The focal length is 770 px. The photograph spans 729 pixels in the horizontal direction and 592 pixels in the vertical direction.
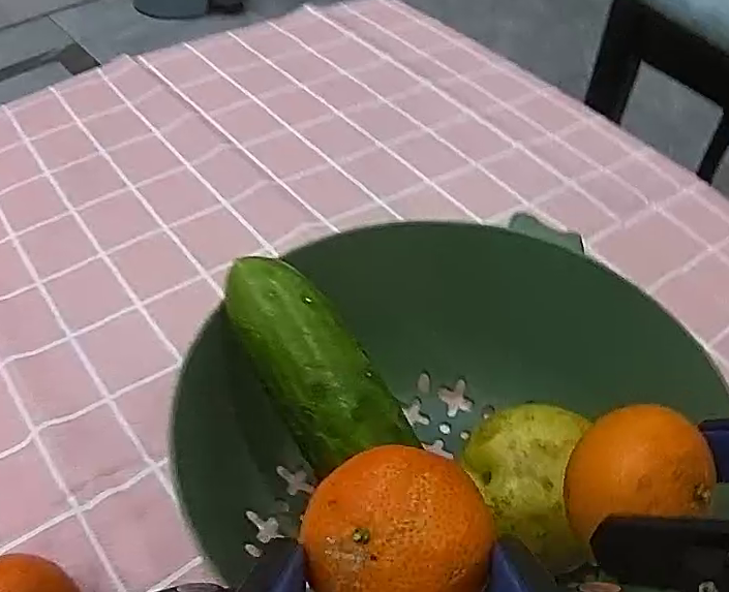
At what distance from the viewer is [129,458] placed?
310 mm

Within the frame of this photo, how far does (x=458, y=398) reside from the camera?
1.120ft

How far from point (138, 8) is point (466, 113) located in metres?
1.290

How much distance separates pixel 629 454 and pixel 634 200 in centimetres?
33.2

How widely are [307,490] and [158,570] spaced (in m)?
0.068

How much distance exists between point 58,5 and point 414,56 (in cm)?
127.1

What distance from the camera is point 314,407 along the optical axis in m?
0.243

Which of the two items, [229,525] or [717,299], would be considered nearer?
[229,525]

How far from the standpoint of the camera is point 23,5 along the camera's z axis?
147.5 centimetres

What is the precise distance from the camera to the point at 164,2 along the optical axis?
1521 millimetres

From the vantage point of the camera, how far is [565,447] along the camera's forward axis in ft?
0.832

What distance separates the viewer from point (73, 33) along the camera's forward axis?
1490 mm

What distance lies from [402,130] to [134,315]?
22.7 centimetres

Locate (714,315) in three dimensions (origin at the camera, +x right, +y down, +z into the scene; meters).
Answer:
(0.195, 0.008, 0.402)

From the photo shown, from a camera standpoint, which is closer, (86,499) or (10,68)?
(86,499)

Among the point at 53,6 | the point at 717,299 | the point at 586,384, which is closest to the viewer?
the point at 586,384

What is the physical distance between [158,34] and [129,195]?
1193mm

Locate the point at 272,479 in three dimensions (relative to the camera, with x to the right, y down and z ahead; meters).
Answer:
(-0.037, 0.073, 0.301)

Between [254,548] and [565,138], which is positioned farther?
[565,138]

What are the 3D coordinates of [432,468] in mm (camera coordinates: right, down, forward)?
(14, 34, 152)

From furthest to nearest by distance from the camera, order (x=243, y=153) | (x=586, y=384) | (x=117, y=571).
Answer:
(x=243, y=153) > (x=586, y=384) > (x=117, y=571)

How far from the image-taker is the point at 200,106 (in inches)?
20.18

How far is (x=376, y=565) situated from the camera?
0.458 ft
